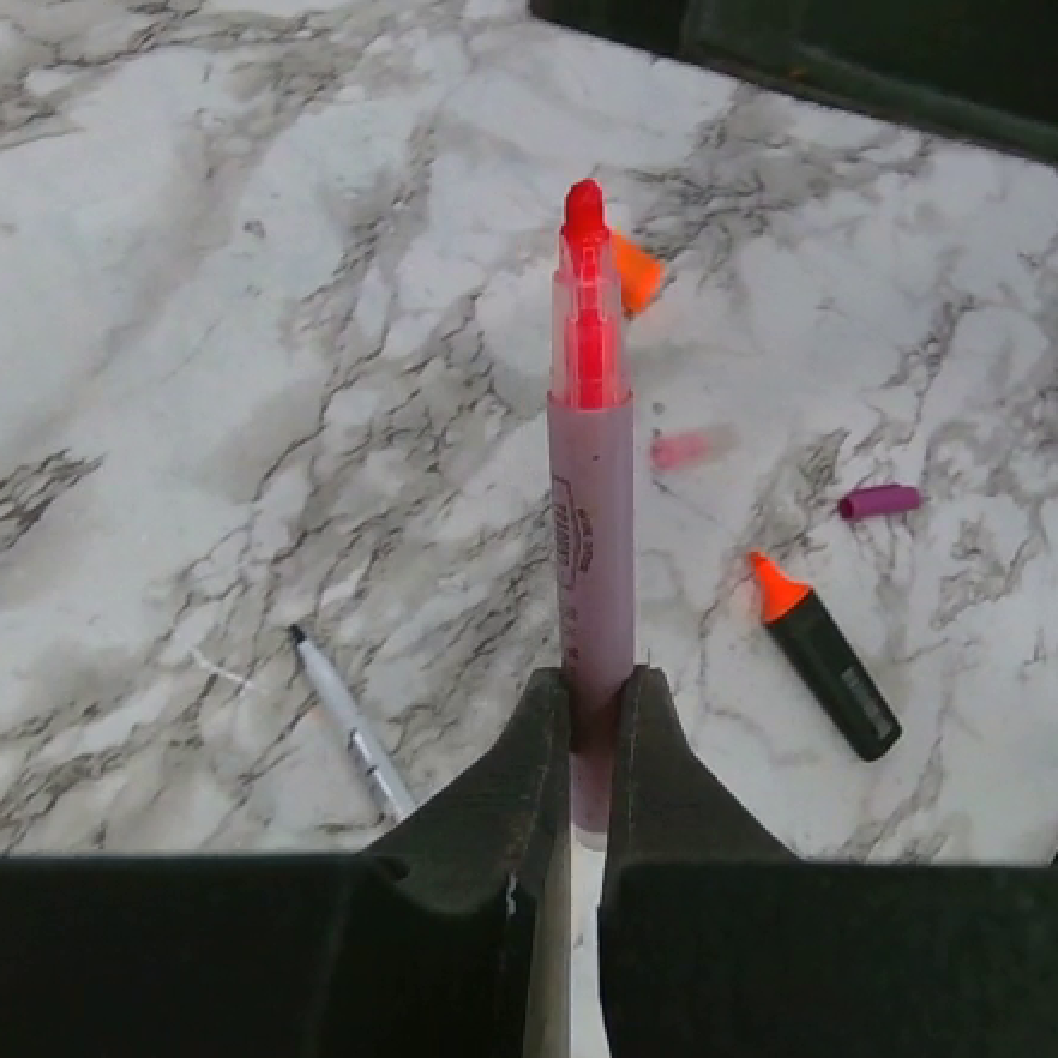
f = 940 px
1. How far would I have to move to get from the black marker located at (797, 620) to the pink pen located at (588, 382) in a straight line?
A. 0.593m
B. 1.253m
C. 0.280m
C
2. What gripper opening do I need for the black marker?
0.024m
3. How much length does the black marker have?
A. 0.047m
B. 0.022m
C. 0.011m
D. 0.098m
D
4. Which of the black marker and the pink pen located at (588, 382) is at the greater distance from the camera?
A. the pink pen
B. the black marker
B
5. What is the depth value of the silver pen located at (387, 788)?
A. 0.510m
B. 0.172m
C. 0.296m
C
